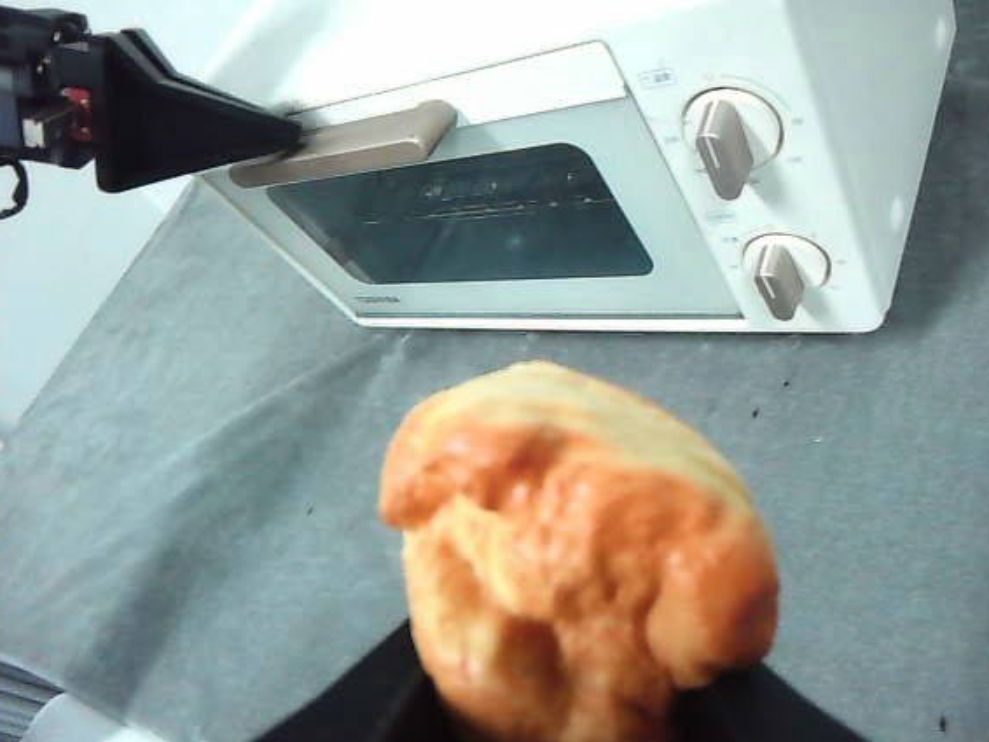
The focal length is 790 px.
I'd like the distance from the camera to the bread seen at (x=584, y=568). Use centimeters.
7.9 cm

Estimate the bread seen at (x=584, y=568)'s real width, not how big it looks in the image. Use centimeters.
4.4 cm

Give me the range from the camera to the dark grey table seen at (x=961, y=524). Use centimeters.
32.8 cm

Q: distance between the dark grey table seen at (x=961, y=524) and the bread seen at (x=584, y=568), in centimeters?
30.0 cm

